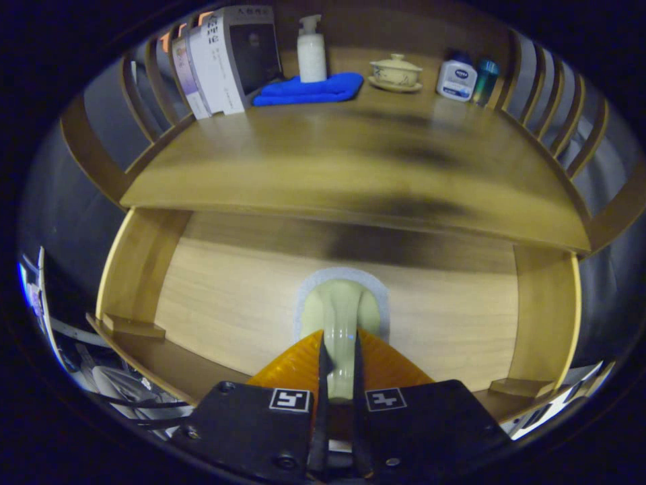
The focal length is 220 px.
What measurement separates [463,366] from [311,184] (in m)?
0.228

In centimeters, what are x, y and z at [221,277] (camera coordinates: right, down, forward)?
(-11.5, 4.4, 22.2)

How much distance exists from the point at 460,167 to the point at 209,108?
343 millimetres

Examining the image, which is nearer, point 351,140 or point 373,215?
point 373,215

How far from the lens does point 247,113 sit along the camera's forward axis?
0.230 m

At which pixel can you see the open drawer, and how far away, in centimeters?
[229, 303], 20.4 centimeters

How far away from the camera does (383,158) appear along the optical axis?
0.153 meters

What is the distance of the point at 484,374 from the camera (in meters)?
0.127

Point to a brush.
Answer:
(340,316)

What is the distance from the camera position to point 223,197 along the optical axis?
14.8cm

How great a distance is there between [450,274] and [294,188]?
175 mm

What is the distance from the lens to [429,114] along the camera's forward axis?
0.198 m

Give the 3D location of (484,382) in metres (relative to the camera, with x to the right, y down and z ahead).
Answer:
(0.158, 0.165, 0.122)

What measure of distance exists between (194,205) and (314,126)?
14.1cm

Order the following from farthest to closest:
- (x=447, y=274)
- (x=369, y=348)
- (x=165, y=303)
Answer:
(x=165, y=303) > (x=447, y=274) > (x=369, y=348)

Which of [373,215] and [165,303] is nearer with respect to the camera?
[373,215]

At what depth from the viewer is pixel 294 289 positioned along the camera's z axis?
0.674 feet

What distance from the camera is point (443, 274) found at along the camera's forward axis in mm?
192

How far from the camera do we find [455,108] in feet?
0.714

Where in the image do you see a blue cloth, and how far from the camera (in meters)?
(308, 89), 0.216 meters

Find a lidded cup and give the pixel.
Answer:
[396,71]
